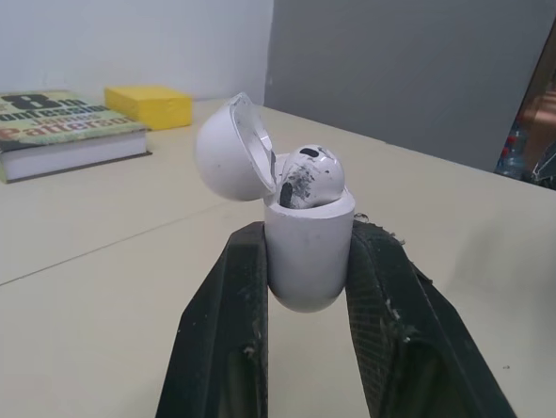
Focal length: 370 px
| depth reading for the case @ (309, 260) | 78 millimetres |
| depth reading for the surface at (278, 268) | 81 millimetres |
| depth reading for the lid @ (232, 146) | 71 millimetres |
